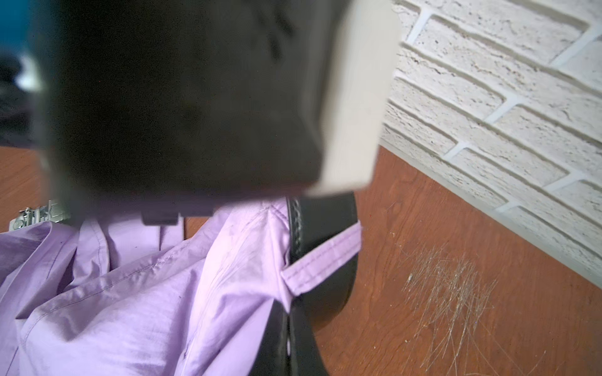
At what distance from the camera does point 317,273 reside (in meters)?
0.097

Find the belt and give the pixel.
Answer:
(325, 218)

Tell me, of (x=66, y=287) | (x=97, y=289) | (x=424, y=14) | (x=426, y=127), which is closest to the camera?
(x=97, y=289)

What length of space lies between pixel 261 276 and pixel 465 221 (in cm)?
44.5

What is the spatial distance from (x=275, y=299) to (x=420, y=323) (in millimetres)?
330

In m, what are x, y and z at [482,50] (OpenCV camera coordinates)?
(0.268, -0.174, 0.293)

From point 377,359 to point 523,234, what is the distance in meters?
0.380

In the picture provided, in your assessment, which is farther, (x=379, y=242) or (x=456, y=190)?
(x=456, y=190)

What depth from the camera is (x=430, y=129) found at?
40.5 centimetres

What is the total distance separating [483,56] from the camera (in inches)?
11.62

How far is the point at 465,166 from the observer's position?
41.0 cm

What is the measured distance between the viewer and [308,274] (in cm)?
9.4

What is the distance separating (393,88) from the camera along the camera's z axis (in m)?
0.395

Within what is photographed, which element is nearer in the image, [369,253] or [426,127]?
[369,253]

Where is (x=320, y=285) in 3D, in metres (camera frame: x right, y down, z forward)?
(0.014, 0.044, 0.098)

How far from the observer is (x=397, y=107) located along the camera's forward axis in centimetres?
41.6

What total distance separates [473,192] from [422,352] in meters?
0.312

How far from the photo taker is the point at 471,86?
32.5 cm
